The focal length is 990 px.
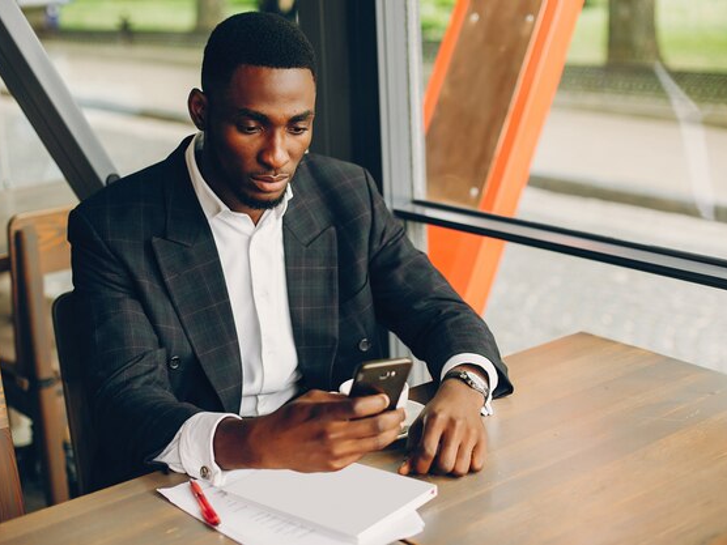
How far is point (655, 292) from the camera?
418cm

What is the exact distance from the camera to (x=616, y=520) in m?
1.28

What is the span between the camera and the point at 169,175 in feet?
6.17

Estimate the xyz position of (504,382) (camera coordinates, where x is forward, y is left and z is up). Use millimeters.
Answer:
(1721, -244, -191)

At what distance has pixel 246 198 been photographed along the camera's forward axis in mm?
1827

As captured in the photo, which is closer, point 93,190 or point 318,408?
point 318,408

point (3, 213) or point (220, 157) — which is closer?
point (220, 157)

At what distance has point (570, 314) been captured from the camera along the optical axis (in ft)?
14.0

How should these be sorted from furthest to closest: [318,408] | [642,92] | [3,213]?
[3,213], [642,92], [318,408]

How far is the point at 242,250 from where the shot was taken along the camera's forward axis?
189 centimetres

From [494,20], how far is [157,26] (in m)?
1.54

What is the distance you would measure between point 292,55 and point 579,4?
45.1 inches

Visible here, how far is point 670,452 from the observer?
4.86ft

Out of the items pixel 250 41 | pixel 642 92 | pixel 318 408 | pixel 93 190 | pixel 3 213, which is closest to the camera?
pixel 318 408

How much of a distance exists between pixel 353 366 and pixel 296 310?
19 centimetres

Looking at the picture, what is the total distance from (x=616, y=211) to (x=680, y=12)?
0.51m

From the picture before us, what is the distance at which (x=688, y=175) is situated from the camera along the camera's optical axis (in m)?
2.44

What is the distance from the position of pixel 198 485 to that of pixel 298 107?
712mm

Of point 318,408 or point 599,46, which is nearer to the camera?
point 318,408

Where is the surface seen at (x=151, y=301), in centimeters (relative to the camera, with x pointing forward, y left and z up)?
(176, 38, -5)

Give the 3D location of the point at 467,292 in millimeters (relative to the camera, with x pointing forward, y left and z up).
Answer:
(2867, -300, -57)

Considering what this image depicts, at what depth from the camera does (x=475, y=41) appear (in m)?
2.77

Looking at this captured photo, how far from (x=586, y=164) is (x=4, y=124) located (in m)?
2.55
